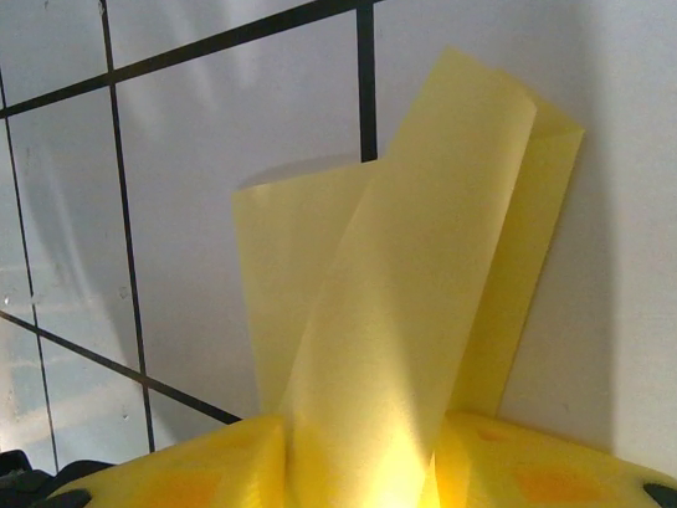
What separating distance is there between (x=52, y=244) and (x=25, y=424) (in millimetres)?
127

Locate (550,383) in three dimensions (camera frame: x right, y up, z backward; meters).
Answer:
(0.034, -0.021, -0.078)

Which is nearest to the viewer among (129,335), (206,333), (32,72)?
(206,333)

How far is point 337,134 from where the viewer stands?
9.9cm

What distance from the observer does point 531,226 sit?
0.076 metres

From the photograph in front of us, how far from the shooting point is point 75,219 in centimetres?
18.7

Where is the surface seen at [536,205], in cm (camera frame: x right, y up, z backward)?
(3.1, 0.8, -7.5)

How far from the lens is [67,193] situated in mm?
188

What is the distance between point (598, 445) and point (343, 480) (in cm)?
4.9

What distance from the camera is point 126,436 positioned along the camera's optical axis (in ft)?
0.613

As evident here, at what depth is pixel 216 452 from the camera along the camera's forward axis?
7.5cm

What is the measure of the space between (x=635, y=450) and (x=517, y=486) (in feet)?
0.073

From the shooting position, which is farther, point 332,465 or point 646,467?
point 332,465

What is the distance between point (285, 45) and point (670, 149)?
0.076m

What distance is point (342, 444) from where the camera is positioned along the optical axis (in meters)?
0.099

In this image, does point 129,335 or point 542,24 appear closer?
point 542,24

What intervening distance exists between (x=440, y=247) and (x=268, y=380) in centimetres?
6.3

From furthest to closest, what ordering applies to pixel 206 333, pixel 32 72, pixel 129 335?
pixel 32 72
pixel 129 335
pixel 206 333

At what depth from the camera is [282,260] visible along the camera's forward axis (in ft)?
0.376

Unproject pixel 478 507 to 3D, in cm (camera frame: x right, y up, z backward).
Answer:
(1.9, -3.5, -6.6)

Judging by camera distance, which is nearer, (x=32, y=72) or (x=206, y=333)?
(x=206, y=333)

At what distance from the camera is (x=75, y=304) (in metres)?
0.199

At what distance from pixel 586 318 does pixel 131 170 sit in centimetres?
13.6
